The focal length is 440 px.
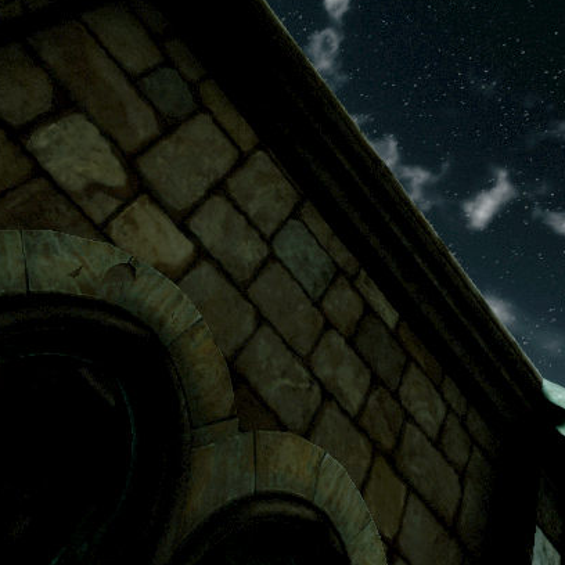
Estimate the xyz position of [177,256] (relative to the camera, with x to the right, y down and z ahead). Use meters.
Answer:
(-0.44, -0.11, 1.80)

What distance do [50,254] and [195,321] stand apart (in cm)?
61

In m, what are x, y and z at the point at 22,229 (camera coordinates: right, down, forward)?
(-0.88, -0.18, 1.41)

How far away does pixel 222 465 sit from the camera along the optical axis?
1751mm

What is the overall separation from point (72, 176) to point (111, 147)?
0.21m

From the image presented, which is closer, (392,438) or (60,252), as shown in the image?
(60,252)

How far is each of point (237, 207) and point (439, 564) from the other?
2000 mm

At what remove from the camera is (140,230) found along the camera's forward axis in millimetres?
1709

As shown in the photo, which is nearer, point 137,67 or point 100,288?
point 100,288

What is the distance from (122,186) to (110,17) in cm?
83

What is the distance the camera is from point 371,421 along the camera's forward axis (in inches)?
92.7

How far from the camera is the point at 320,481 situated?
2.05 meters

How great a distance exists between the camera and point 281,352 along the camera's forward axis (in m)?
2.07

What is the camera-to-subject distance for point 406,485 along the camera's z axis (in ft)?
8.01

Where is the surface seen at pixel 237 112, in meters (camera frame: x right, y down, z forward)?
(-0.24, -0.88, 2.19)

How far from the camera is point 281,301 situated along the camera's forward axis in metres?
2.13

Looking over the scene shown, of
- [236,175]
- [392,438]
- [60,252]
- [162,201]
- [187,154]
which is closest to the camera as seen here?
[60,252]

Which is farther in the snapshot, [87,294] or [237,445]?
[237,445]

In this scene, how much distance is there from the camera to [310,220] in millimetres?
2379

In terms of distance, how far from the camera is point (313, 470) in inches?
80.3

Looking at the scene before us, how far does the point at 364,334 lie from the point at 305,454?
2.37ft

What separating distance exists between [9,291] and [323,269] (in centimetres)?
149

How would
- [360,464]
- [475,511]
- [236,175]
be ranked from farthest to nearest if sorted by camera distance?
[475,511] → [360,464] → [236,175]
